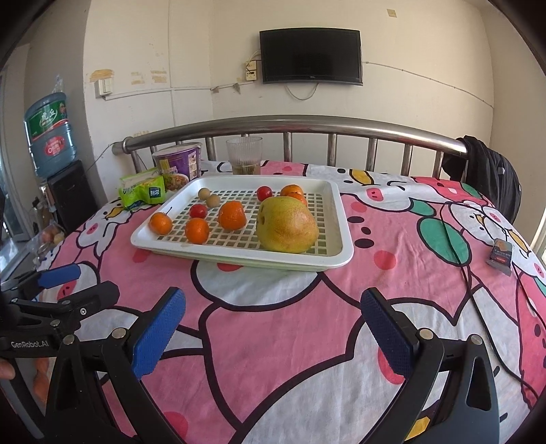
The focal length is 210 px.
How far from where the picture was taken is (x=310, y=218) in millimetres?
239

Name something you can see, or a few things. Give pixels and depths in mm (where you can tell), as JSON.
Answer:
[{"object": "large yellow-green pear", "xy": [287, 226], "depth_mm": 225}, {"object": "small packet", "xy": [501, 256]}, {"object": "water dispenser", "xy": [51, 137]}, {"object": "white slotted tray", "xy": [345, 253], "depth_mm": 229}]

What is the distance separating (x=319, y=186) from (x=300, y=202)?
0.639 ft

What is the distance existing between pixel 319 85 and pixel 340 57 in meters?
0.29

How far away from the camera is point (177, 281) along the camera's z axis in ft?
0.81

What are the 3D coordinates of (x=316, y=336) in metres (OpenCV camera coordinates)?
(0.044, 0.105, 0.182)

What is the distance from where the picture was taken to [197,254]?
238 millimetres

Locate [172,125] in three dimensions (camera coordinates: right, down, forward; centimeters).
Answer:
(-65.7, -68.4, 117.0)

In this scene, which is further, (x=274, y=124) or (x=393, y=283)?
(x=274, y=124)

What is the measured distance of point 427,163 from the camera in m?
1.37

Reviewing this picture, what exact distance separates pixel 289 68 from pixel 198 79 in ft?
2.35

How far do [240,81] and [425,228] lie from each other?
1712 mm

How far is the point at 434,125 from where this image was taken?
3.884ft

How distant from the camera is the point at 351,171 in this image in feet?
1.82

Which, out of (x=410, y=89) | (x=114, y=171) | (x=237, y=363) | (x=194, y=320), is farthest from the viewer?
(x=410, y=89)

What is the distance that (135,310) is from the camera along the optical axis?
201 millimetres

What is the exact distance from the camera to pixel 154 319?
0.249 ft
